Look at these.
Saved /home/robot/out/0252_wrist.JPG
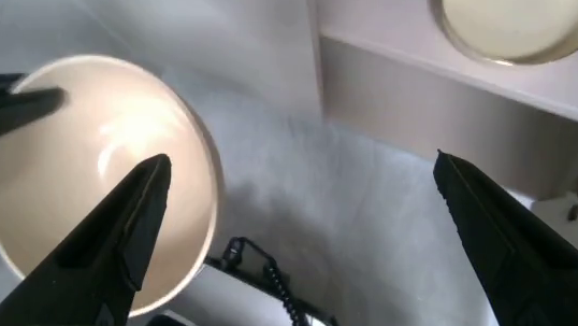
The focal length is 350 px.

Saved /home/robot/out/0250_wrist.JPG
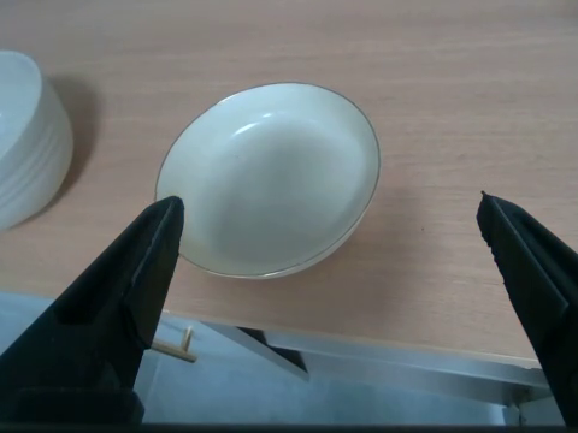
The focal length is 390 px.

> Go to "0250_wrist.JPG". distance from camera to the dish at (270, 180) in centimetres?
27.6 centimeters from the camera.
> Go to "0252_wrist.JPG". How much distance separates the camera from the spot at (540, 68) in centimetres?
It's about 33.1 centimeters away.
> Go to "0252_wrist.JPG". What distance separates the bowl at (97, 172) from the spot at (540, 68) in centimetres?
Roughly 39.6 centimeters.
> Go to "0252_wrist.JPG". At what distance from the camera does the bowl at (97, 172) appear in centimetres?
25.9 centimeters.
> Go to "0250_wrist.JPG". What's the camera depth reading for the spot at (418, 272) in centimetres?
Looks like 22.1 centimeters.
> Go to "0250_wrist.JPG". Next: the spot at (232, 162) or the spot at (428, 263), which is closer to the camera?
It looks like the spot at (428, 263) is nearer.
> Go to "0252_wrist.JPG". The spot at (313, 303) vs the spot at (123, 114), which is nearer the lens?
The spot at (123, 114), it seems.
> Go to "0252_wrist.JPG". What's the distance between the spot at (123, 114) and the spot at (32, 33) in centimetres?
That's roughly 42.4 centimeters.
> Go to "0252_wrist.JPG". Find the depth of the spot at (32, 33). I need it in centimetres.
The spot at (32, 33) sits about 52.3 centimeters away.
